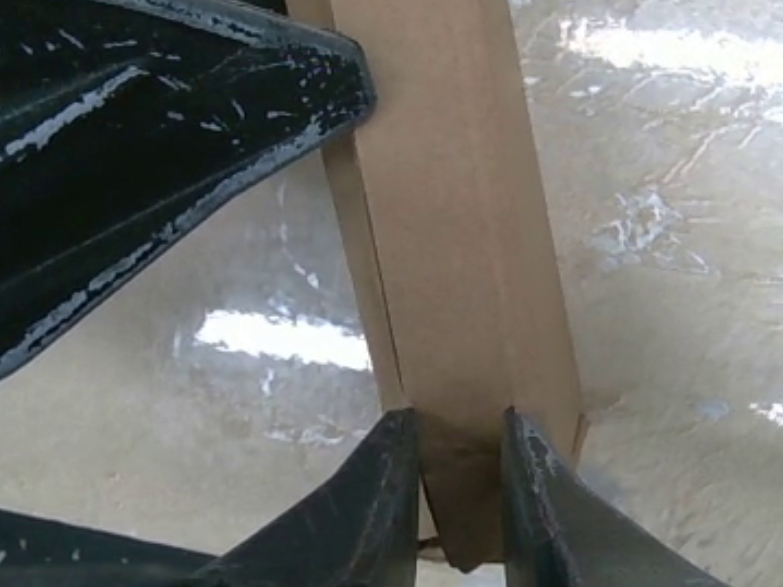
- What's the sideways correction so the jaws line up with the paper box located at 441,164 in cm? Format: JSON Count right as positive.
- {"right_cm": -0.3}
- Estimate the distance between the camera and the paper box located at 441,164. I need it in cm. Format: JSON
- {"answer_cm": 14.4}
